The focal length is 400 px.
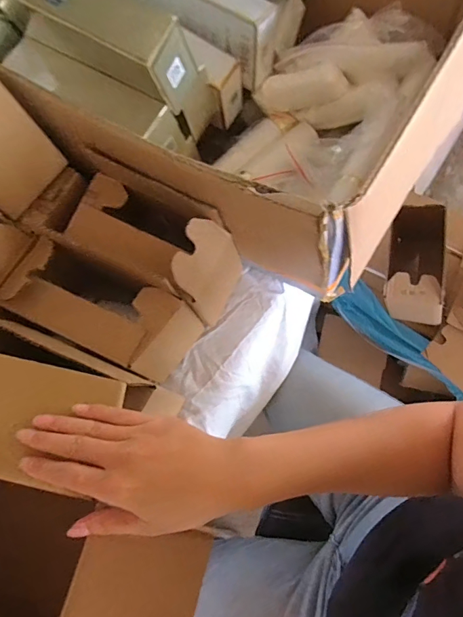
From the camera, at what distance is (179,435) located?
12.33 inches

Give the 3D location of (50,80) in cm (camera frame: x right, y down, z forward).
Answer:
(-20.9, -26.8, 54.8)

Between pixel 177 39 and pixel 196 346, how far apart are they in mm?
338

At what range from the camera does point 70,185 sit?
1.761ft

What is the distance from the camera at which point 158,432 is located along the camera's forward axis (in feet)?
1.043

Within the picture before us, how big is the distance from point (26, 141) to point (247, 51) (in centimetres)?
26.4

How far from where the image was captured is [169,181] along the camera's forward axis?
434 mm

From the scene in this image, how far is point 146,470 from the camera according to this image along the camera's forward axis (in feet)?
0.960

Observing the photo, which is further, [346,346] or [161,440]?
[346,346]

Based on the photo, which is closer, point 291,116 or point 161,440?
point 161,440

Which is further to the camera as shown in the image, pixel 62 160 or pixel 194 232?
pixel 62 160

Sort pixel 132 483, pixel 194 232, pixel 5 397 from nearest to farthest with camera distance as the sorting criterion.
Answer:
pixel 132 483, pixel 5 397, pixel 194 232

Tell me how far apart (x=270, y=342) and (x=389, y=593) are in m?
0.340

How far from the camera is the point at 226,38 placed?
1.669 feet

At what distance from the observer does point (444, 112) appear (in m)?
0.497

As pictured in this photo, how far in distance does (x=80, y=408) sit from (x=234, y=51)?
439 mm

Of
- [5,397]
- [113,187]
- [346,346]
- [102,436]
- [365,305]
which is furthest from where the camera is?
[346,346]

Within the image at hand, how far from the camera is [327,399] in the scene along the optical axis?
0.584m

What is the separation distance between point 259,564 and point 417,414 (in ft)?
1.209

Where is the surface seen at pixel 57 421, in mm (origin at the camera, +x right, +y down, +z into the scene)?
(-133, 92, 334)

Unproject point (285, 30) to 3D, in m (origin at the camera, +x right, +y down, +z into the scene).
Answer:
(0.076, -0.364, 0.564)

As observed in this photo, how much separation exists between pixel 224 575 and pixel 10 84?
637 mm

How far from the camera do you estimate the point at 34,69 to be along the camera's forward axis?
53.9 centimetres
